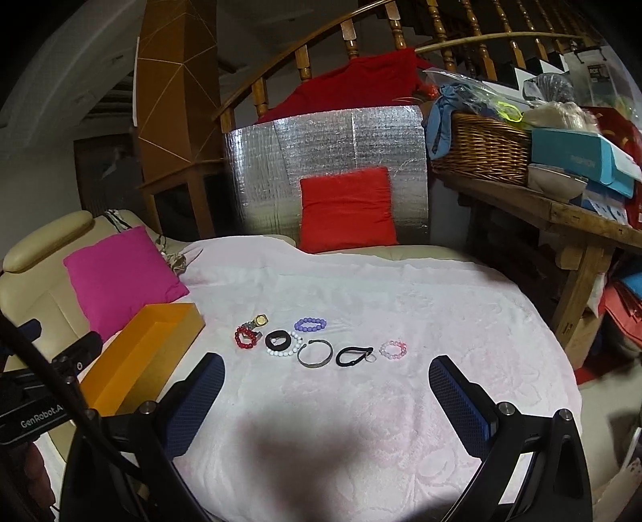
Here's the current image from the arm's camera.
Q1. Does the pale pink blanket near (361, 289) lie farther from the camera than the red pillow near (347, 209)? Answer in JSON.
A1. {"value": false}

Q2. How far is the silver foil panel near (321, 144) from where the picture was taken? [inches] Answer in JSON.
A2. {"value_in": 40.5}

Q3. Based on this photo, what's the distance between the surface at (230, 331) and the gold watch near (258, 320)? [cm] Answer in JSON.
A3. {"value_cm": 7.1}

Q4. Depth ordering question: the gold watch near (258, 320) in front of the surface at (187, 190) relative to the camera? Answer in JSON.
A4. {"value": true}

